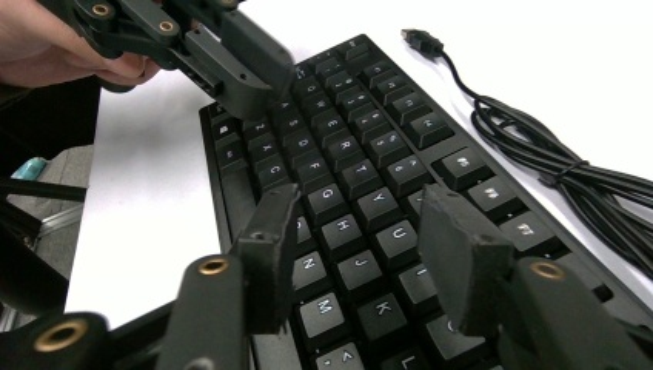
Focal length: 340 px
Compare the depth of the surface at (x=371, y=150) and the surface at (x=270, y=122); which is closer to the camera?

the surface at (x=371, y=150)

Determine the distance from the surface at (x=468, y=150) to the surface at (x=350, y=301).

8.2 centimetres

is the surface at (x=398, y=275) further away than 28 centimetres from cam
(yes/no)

no

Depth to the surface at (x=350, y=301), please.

12.4 centimetres

